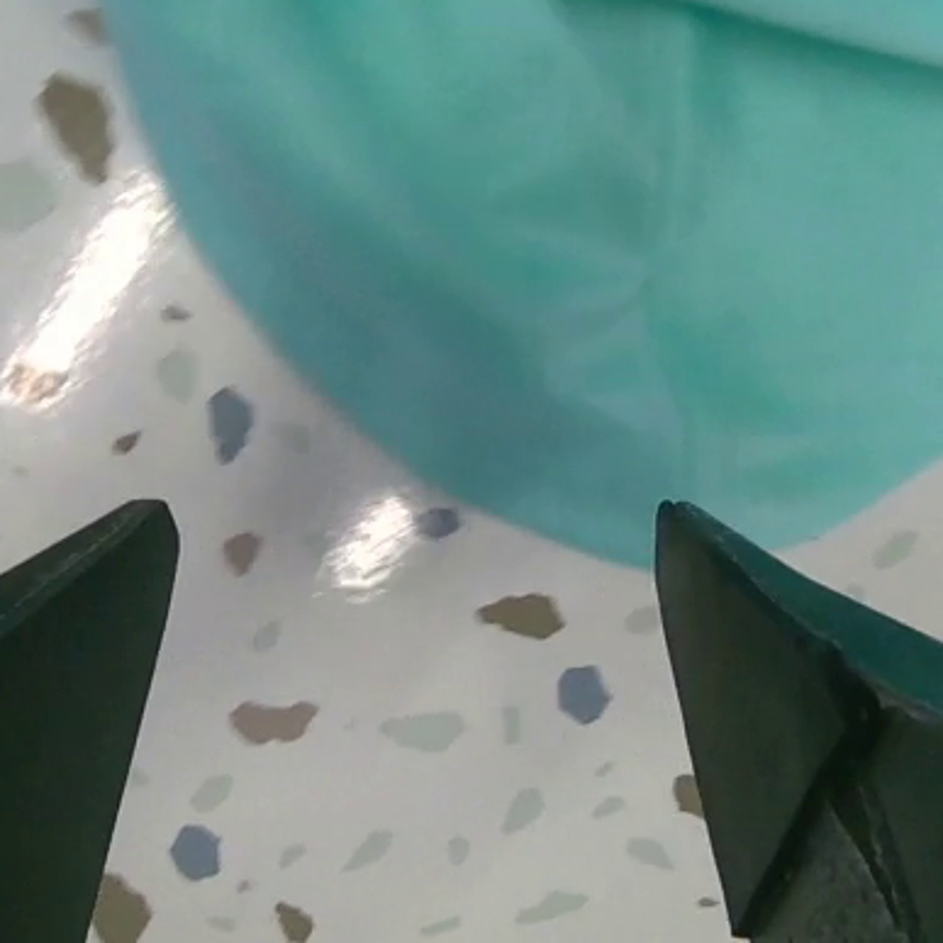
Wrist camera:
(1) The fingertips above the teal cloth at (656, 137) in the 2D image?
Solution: nope
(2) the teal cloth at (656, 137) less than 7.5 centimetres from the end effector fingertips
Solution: nope
